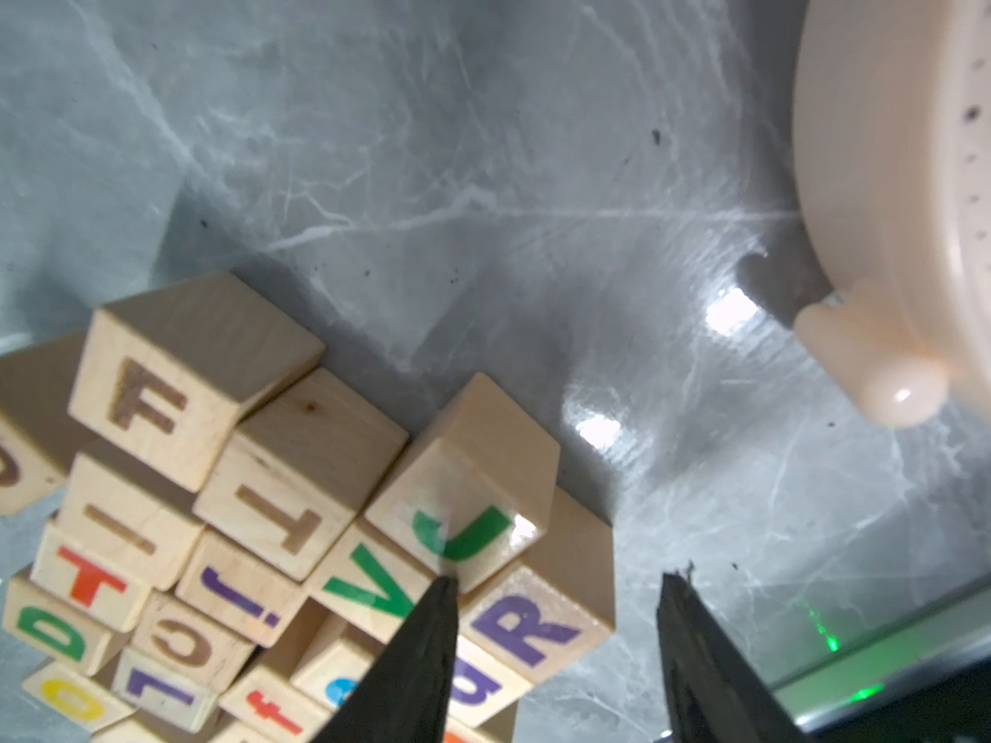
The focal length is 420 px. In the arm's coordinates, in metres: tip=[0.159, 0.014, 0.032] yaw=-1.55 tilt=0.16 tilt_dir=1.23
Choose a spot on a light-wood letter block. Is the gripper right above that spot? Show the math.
Light-wood letter block: at (194, 349)
Where the gripper would land: (542, 601)
Offset right in the picture ≈ -0.070 m
Offset up in the picture ≈ 0.053 m
Picture right, in the arm's axes = (cos(yaw), sin(yaw)) = (cos(-1.55), sin(-1.55)) = (0.021, -1.000)
Picture up, in the arm's axes = (-sin(yaw), cos(yaw)) = (1.000, 0.021)
Move = offset right × picture right + offset up × picture up = -0.070 × (0.021, -1.000) + 0.053 × (1.000, 0.021) = (0.052, 0.071) m
Target = tip + move = (0.159, 0.014) + (0.052, 0.071) = (0.211, 0.085) m
Length of the move = √(0.052² + 0.071²) = 0.088 m
Lined up (within 0.02 m)? 0.088 ≥ 0.02, so no
